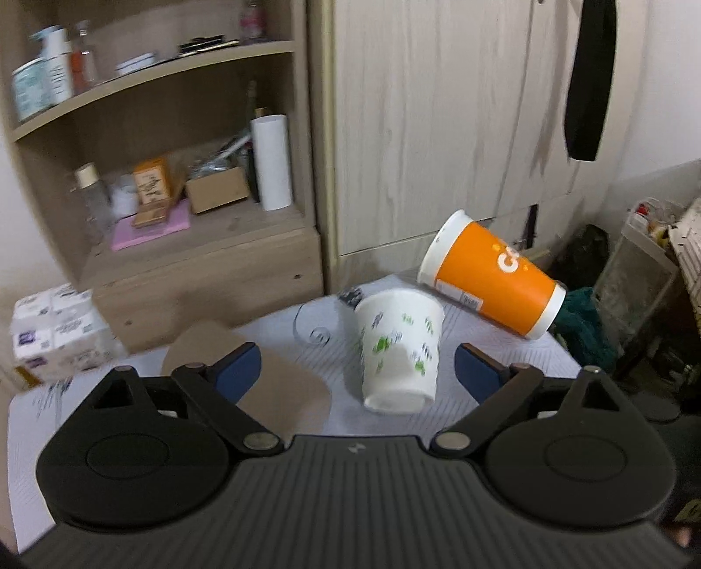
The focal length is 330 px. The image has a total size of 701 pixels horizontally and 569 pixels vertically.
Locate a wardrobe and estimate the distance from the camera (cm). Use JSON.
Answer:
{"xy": [438, 131], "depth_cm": 49.5}

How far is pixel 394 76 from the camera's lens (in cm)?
40.7

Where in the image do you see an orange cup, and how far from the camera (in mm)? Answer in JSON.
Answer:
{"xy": [495, 285], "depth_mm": 276}

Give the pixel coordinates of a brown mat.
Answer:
[263, 377]

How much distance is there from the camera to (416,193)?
1.844 ft

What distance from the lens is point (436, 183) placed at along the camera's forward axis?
0.56 m

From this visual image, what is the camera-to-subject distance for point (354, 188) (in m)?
0.51

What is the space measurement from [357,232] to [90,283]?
1.664ft

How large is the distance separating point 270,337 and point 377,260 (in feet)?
1.19

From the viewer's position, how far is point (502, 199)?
0.67 m

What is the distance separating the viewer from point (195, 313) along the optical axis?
1.852 feet

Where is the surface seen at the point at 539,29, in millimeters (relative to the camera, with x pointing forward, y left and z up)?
(414, -352, 455)

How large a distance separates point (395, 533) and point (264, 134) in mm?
564

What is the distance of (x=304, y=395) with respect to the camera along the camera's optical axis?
7.18 inches

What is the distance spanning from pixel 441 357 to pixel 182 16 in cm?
75.2

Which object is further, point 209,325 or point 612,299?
point 612,299

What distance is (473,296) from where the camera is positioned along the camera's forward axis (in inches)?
11.39

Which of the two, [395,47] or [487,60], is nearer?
[395,47]

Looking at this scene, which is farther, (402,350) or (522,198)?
(522,198)

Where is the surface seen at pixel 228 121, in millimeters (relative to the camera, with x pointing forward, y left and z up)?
(644, 282, 335)
